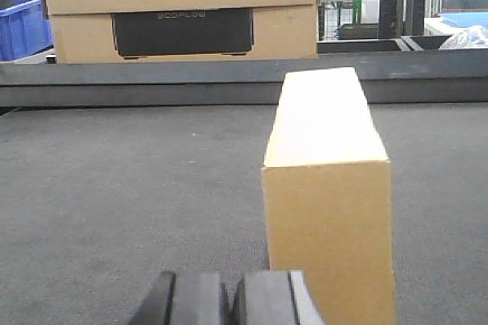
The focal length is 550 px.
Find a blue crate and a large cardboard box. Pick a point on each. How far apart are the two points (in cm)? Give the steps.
Blue crate: pixel (16, 31), depth ≈ 170.5 cm
Large cardboard box: pixel (327, 166), depth ≈ 21.5 cm
Difference across the image ≈ 76.7 cm
Depth difference = 170.5 - 21.5 = 149.0 cm
Distance = sqrt(difference across the image^2 + depth difference^2) = sqrt(76.7^2 + 149.0^2) = 167.6 cm
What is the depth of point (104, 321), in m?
0.393
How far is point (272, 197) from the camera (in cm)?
22.0
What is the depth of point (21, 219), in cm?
57.2
